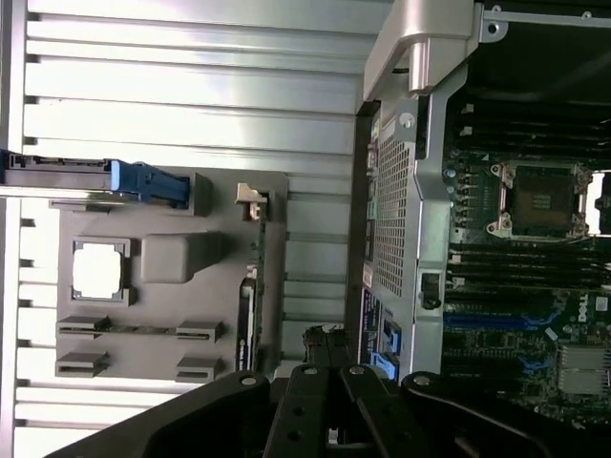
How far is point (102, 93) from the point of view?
1.197 ft

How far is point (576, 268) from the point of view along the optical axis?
1.163 feet

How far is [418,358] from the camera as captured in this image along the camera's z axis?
0.671ft

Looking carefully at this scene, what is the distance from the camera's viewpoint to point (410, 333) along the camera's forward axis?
0.21 metres

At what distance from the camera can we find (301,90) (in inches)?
14.37

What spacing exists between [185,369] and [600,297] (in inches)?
15.77

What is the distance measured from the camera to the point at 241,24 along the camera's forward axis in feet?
1.19

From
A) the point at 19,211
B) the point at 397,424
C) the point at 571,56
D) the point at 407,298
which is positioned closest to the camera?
the point at 397,424

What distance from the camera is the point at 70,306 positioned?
0.36 metres

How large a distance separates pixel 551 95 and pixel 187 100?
33.8 centimetres

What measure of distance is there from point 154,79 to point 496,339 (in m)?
0.42

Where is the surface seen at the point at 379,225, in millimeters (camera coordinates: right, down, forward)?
(60, -7, 303)

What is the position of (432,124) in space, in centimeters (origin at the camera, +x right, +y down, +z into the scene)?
(7.4, -6.3, 21.6)

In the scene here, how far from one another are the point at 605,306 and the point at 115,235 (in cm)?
47.9

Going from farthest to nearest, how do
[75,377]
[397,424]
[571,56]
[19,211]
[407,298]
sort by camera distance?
[19,211] → [75,377] → [571,56] → [407,298] → [397,424]

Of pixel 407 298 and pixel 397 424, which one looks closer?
pixel 397 424

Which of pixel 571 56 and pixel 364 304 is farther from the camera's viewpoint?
pixel 364 304

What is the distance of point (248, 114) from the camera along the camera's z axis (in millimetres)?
366

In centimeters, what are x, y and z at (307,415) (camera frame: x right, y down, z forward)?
(0.1, 4.0, 8.2)

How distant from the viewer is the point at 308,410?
0.276 ft

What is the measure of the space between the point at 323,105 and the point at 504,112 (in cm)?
17.0

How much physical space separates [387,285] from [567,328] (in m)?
0.22

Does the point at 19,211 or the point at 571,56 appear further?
the point at 19,211
